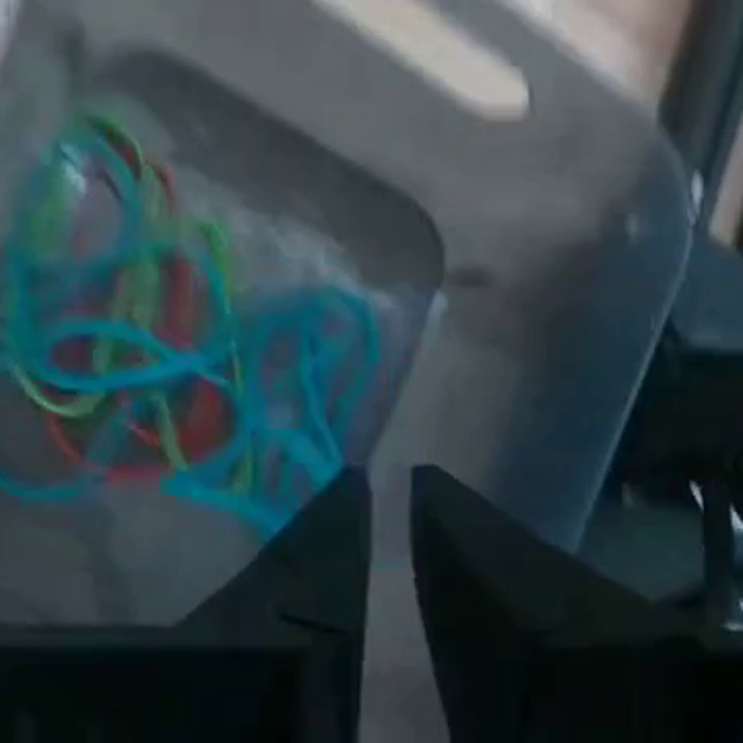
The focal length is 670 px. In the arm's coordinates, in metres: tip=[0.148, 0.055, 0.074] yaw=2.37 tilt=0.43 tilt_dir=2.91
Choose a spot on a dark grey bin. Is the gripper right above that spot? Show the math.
Dark grey bin: at (552, 228)
Spot straight below the gripper: (247, 395)
Offset right in the picture ≈ 0.110 m
Offset up in the picture ≈ 0.052 m
Picture right, in the arm's axes = (cos(yaw), sin(yaw)) = (cos(2.37), sin(2.37)) = (-0.717, 0.697)
Picture up, in the arm's axes = (-sin(yaw), cos(yaw)) = (-0.697, -0.717)
Move = offset right × picture right + offset up × picture up = 0.110 × (-0.717, 0.697) + 0.052 × (-0.697, -0.717) = (-0.115, 0.039) m
New position = tip + move = (0.148, 0.055) + (-0.115, 0.039) = (0.033, 0.094) m
Length of the move = √((-0.115)² + 0.039²) = 0.121 m
Lined up (within 0.02 m)? 0.121 ≥ 0.02, so no
